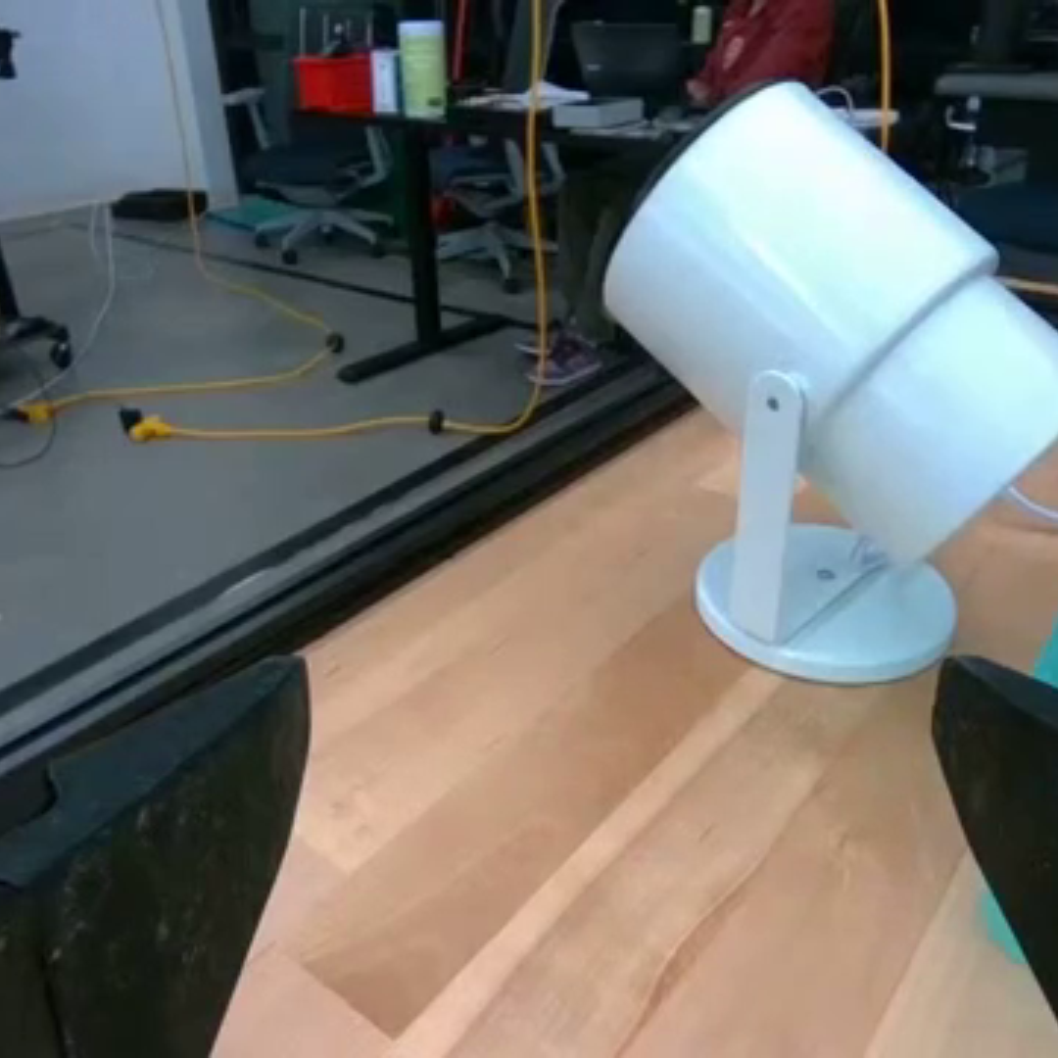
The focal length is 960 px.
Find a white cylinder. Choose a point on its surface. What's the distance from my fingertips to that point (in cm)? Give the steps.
Where the fingertips would meet: pixel (631, 705), depth ≈ 11.0 cm
White cylinder: pixel (792, 265), depth ≈ 30.2 cm
Ahead = object depth - fingertip depth = 30.2 - 11.0 = 19.2 cm
Right of the fingertips ≈ 6.9 cm
Down from the fingertips ≈ -10.6 cm
Straight-line distance = √(ahead² + right² + down²) = √(19.2² + 6.9² + (-10.6)²) = 23.0 cm
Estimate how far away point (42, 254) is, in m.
4.041
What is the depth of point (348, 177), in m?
3.682
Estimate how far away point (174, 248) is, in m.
4.093
